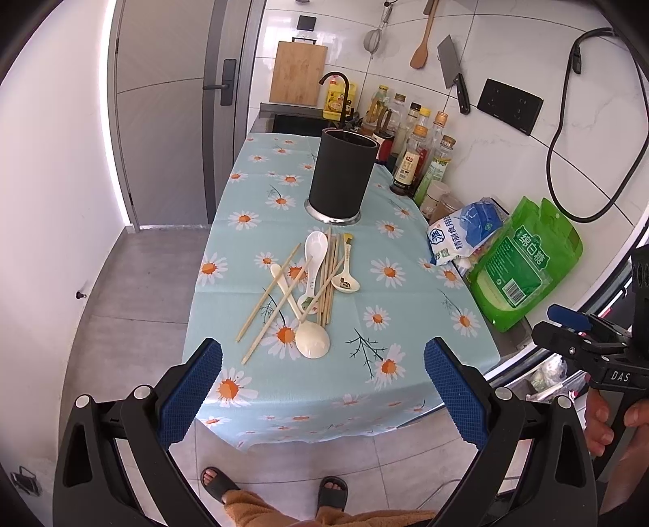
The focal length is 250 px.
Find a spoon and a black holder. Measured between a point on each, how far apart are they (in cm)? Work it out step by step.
Spoon: at (312, 337), depth ≈ 29.3 cm
Black holder: at (345, 154), depth ≈ 39.0 cm
Offset in the image plane ≈ 28.0 cm
Depth offset = 39.0 − 29.3 = 9.7 cm
Straight-line distance = √(offset in the image plane² + depth offset²) = √(28.0² + 9.7²) = 29.6 cm
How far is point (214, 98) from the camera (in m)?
1.039
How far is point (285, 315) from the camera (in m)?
0.323
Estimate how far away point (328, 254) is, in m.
0.418
